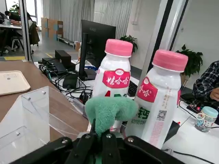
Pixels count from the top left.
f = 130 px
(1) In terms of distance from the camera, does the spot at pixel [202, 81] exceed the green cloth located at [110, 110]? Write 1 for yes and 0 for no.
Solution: 1
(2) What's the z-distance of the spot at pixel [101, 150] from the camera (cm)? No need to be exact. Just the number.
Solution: 11
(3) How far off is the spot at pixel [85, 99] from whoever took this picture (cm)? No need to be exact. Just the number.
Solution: 68
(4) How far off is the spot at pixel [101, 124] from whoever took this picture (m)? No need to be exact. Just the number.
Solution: 0.12
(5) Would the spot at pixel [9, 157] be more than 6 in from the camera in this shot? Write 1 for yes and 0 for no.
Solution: 1
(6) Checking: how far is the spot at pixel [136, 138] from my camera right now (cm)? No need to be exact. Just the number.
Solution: 11
